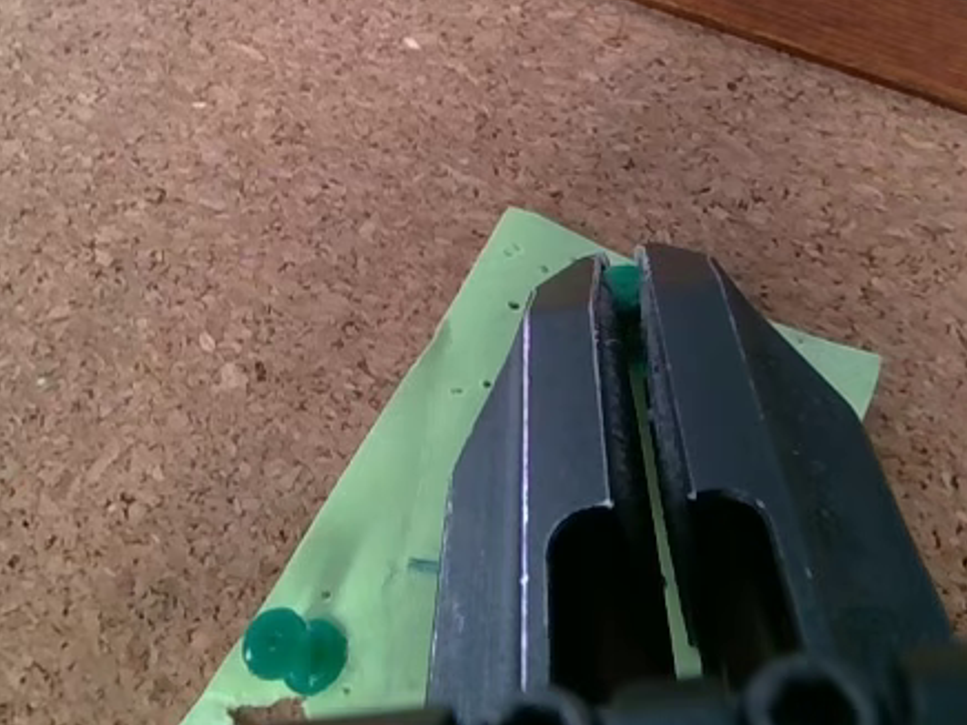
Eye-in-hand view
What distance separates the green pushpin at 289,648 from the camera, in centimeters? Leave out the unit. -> 10.1
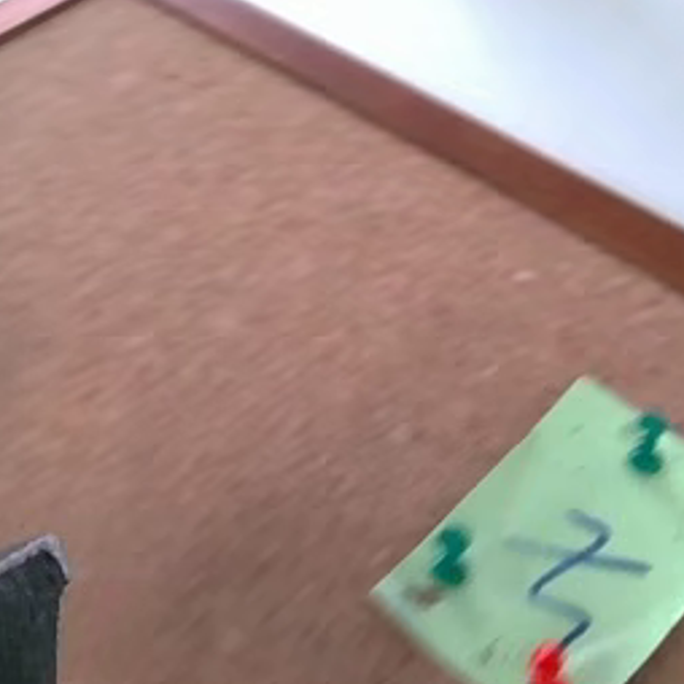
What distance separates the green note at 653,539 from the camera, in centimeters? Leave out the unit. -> 23.1
